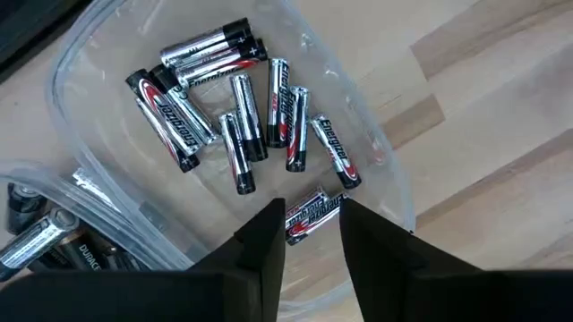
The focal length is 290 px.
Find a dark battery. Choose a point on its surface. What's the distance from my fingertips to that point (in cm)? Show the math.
Where the fingertips would meet: at (315, 215), depth ≈ 11.0 cm
Dark battery: at (297, 116), depth ≈ 15.1 cm
Forward = object depth - fingertip depth = 15.1 - 11.0 = 4.1 cm
Right of the fingertips ≈ -0.5 cm
Down from the fingertips ≈ -4.4 cm
Distance = √(forward² + right² + down²) = √(4.1² + (-0.5)² + (-4.4)²) = 6.0 cm
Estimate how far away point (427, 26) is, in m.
0.18
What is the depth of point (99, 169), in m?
0.16
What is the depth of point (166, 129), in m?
0.14
